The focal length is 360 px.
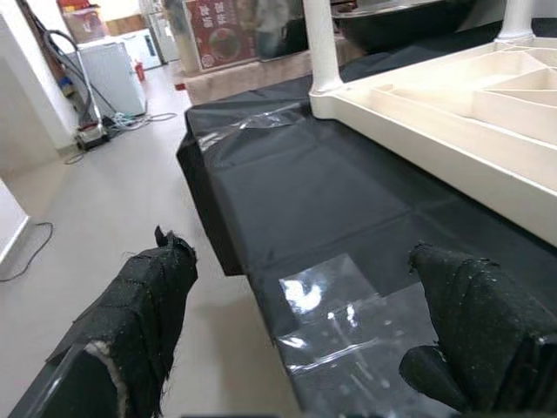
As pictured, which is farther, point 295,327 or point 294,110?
point 294,110

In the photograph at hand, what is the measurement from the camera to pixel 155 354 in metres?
0.076

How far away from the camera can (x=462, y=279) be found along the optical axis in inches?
3.20

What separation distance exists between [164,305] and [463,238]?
0.245 meters

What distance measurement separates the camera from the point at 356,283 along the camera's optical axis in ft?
0.815

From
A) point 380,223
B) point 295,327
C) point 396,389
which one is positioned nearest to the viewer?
point 396,389

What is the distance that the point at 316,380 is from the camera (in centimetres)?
19.4

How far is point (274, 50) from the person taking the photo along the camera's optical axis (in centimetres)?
108.4

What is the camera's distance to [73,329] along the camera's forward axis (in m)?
0.065

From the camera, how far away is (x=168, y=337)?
0.273ft

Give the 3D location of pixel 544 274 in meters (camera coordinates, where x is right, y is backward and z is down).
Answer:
(0.166, -0.223, 0.042)

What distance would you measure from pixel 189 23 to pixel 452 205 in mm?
995

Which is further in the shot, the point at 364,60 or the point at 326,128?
the point at 364,60

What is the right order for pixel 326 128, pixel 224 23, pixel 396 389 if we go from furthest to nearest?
pixel 224 23, pixel 326 128, pixel 396 389

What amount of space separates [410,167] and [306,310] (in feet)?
0.682

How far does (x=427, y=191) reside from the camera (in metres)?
0.327

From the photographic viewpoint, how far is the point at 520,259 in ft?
0.780

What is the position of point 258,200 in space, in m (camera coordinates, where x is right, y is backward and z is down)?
(-0.025, -0.372, -0.008)

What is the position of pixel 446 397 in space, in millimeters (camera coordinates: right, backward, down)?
(37, -79, 42)

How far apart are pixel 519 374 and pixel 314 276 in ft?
0.654

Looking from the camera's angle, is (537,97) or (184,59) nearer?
(537,97)

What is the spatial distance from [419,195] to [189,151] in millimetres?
619

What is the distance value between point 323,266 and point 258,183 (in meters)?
0.163
